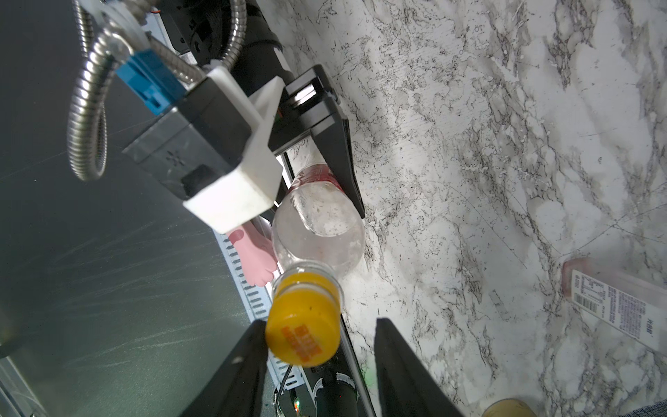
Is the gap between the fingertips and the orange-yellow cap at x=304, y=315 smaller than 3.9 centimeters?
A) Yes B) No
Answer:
A) Yes
